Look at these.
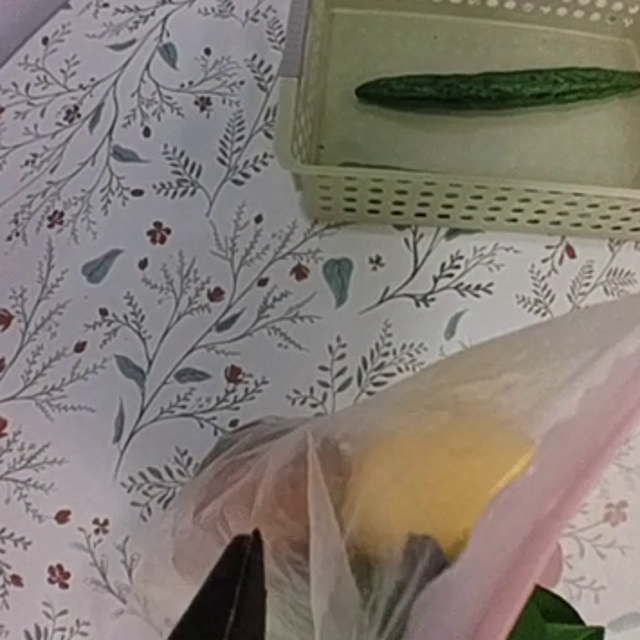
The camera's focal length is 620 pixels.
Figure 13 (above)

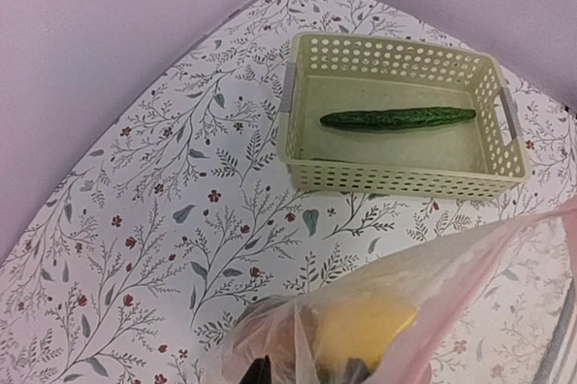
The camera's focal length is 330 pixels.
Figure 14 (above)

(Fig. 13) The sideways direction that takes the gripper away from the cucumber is left.
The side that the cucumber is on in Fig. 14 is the right.
